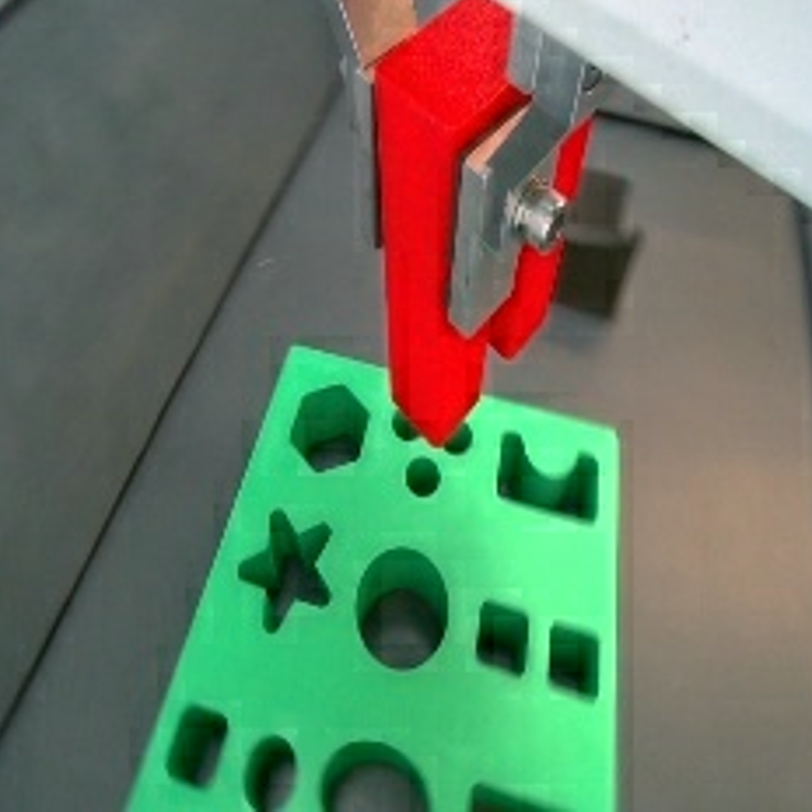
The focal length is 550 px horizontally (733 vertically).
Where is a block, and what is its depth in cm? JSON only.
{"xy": [386, 610], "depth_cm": 35.4}
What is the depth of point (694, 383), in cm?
44.1
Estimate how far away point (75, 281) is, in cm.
38.8
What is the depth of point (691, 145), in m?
0.588
